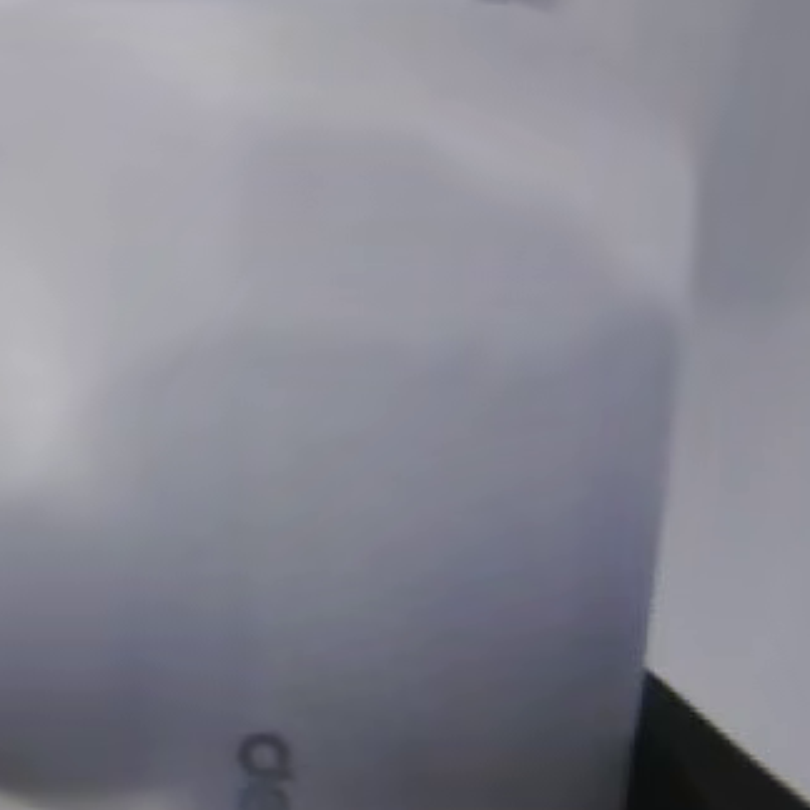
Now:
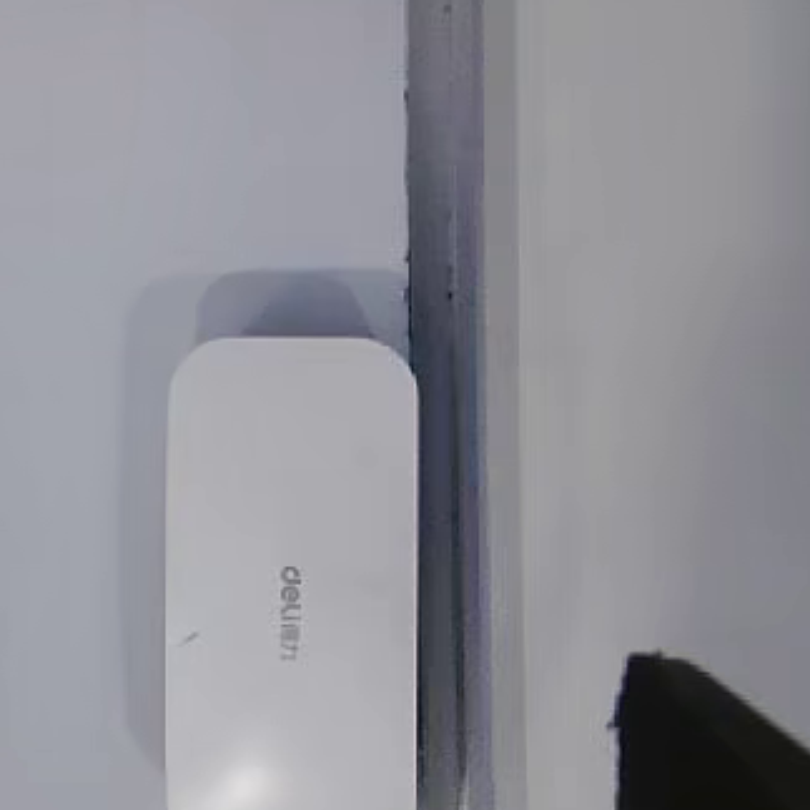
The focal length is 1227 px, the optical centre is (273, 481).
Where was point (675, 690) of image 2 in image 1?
on the gripper
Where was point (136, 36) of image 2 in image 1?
out of view
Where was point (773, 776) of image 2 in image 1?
on the gripper
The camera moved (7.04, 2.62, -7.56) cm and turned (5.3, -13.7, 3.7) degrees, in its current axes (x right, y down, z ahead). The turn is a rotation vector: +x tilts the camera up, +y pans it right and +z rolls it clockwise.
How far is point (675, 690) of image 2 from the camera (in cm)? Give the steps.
Match in image 1: it moves with the camera, so can't triangulate
Depth ≈ 10.7 cm
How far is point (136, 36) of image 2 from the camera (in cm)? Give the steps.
Match in image 1: out of view, so can't triangulate
Depth ≈ 33.6 cm
